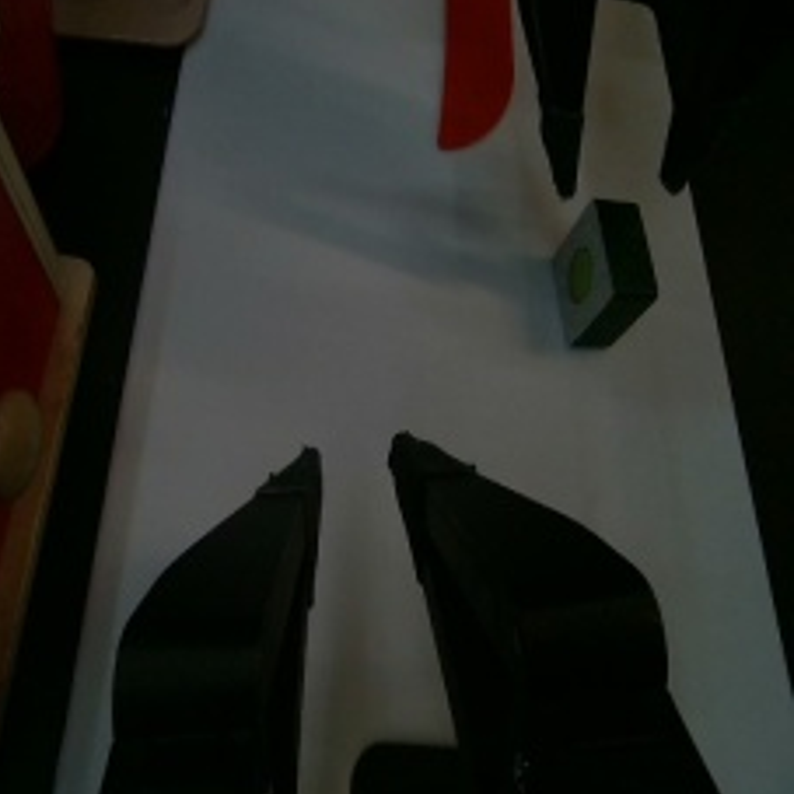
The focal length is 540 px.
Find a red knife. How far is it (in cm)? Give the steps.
Pixel: (470, 54)
Endpoints: (445, 37), (512, 40)
Apparent size = √((512 − 445)² + (40 − 37)²) = 67 px
Physical size ≈ 3.9 cm
Depth = focal length × physical size / apparent size = 540 × 3.9 / 67 = 31.4 cm
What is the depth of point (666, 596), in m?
0.221
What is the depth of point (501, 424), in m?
0.232
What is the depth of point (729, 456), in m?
0.244
